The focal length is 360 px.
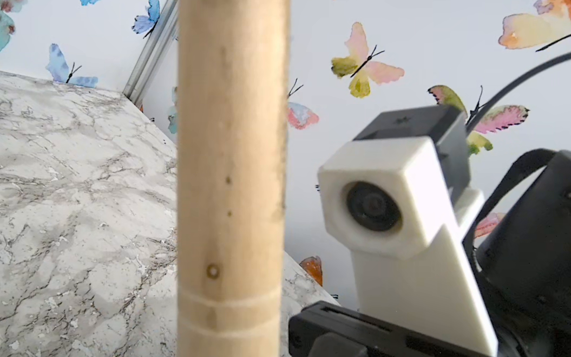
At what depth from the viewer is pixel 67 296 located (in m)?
0.280

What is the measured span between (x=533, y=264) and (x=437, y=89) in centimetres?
56.8

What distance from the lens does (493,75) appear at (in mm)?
675

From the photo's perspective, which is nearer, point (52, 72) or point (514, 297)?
point (514, 297)

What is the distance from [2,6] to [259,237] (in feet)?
2.051

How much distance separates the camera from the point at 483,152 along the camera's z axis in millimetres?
689

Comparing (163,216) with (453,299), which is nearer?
(453,299)

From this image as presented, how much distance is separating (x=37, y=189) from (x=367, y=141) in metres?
0.376

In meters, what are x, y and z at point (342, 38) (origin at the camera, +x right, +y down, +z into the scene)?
(0.094, -0.235, 0.719)

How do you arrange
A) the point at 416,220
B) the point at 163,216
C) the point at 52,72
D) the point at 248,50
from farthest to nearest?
the point at 52,72
the point at 163,216
the point at 416,220
the point at 248,50

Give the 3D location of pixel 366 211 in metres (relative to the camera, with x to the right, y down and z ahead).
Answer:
(0.021, 0.009, 0.109)

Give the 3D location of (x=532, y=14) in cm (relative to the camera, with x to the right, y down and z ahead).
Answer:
(35.9, -22.6, 65.7)

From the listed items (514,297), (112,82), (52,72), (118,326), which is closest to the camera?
(514,297)

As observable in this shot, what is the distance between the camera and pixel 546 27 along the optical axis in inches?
25.79

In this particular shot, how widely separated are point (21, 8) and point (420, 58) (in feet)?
2.116

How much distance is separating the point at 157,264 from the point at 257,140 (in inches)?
15.00

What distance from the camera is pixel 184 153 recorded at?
0.204ft

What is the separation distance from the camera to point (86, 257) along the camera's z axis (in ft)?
1.083

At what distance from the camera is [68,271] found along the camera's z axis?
11.80 inches

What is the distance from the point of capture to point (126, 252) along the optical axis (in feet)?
1.242

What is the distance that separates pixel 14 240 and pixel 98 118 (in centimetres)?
34.4

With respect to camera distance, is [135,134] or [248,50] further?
[135,134]

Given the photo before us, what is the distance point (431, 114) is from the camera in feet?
0.383
